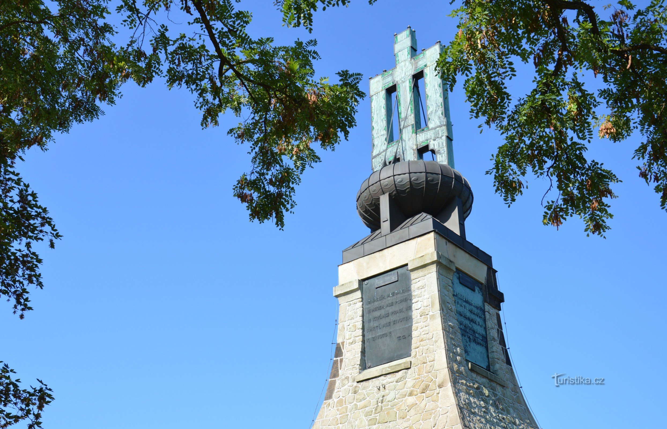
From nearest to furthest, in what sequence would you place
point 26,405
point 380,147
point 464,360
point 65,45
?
1. point 26,405
2. point 65,45
3. point 464,360
4. point 380,147

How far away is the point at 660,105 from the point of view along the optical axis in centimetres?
780

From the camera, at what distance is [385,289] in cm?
1523

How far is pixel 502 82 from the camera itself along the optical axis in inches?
339

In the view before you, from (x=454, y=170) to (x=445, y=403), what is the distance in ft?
20.4

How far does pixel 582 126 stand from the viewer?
8.44 meters

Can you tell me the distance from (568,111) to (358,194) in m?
9.19

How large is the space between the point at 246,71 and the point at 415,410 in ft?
25.8

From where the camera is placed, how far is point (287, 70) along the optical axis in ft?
27.1

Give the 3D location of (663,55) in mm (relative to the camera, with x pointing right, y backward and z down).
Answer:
(3753, -7672, -1810)

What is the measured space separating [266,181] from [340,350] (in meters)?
7.22

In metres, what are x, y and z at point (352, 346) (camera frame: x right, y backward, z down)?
(0.43, -15.05, 2.94)

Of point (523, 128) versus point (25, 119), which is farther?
point (25, 119)

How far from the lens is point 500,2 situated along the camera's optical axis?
7742 mm

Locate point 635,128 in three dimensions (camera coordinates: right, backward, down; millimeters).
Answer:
(4058, -9055, -1161)

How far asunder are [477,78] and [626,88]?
1746 mm

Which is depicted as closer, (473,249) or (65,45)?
(65,45)

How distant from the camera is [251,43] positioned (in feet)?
26.6

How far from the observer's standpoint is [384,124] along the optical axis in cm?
1867

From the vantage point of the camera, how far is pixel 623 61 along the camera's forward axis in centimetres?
786

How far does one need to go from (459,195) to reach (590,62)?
9.01 metres

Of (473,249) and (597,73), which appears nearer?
(597,73)

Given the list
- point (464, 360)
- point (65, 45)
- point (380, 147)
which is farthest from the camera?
point (380, 147)
